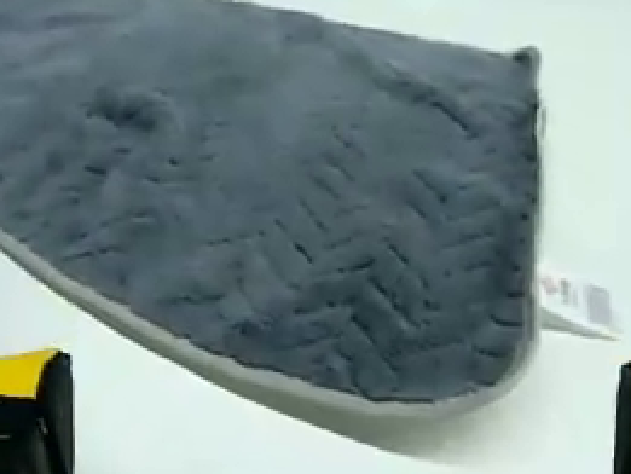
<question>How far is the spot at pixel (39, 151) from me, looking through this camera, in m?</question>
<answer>around 0.247 m</answer>
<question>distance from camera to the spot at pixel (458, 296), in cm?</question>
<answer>around 19.3 cm</answer>
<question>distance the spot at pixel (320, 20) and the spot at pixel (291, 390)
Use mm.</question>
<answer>around 319 mm</answer>
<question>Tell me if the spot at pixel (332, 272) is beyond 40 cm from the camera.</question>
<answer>no</answer>
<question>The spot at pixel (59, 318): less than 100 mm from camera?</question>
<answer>no</answer>
